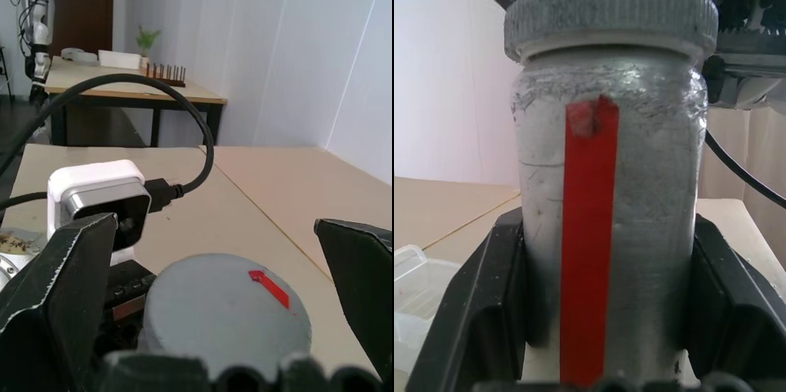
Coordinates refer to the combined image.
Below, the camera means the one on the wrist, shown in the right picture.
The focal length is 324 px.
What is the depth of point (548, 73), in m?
0.061
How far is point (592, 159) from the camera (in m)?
0.059
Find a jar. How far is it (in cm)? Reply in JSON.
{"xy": [608, 221], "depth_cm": 6.0}
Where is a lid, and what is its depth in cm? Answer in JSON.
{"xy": [611, 27], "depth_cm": 5.5}
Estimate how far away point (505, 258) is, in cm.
6.6
